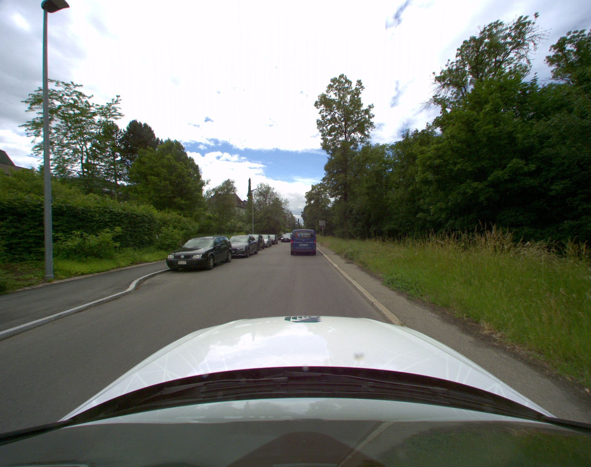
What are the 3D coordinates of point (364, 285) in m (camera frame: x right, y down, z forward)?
(1.80, 1.45, 6.15)

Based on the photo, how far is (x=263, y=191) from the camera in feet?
174

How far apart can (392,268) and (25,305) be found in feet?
29.3

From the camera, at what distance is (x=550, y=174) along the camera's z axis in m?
8.63

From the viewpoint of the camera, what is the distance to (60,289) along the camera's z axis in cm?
588

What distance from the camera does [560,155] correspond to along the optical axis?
7349mm

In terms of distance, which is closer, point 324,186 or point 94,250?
point 94,250

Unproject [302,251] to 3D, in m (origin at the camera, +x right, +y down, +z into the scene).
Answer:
(0.21, 1.29, 15.16)

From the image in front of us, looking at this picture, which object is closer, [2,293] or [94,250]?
[2,293]

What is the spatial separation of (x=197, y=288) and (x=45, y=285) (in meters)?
4.16

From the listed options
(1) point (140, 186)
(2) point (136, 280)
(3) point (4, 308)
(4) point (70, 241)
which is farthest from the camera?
(1) point (140, 186)

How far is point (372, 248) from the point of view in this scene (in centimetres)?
1291

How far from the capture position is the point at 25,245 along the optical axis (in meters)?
7.29

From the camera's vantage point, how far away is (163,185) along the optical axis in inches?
873

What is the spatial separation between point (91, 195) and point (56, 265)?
5.19 meters

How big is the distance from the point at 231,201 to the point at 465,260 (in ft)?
106

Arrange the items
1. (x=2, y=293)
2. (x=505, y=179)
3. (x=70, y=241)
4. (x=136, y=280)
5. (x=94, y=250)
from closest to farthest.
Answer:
(x=2, y=293)
(x=136, y=280)
(x=70, y=241)
(x=94, y=250)
(x=505, y=179)

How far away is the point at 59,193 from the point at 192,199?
1487 centimetres

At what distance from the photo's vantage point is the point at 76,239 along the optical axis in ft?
26.1

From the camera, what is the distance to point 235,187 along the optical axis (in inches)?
1322

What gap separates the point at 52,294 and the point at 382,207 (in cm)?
3106

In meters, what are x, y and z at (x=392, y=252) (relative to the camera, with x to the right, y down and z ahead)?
(3.42, 0.76, 8.16)

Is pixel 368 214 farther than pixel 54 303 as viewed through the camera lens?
Yes
